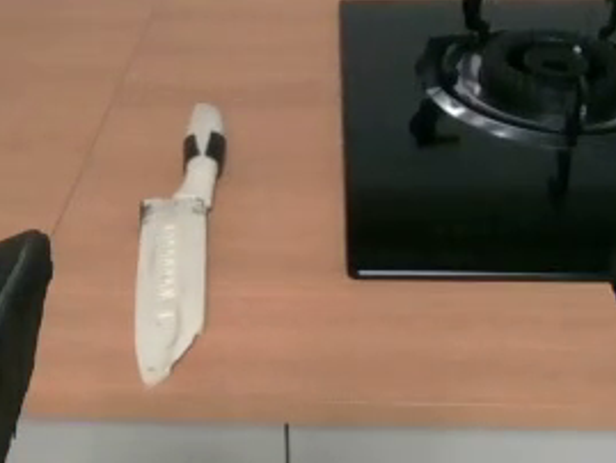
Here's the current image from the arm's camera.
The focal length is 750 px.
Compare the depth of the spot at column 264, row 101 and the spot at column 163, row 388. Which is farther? The spot at column 264, row 101
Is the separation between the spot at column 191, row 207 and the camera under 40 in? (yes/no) Yes
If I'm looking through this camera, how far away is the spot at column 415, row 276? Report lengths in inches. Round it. ~18 in
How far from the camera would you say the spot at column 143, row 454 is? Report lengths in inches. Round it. ~17 in
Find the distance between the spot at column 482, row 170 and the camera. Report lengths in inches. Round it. ~21 in
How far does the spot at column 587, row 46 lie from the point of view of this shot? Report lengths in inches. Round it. ~24 in
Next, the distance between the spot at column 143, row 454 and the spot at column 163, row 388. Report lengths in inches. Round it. ~3 in
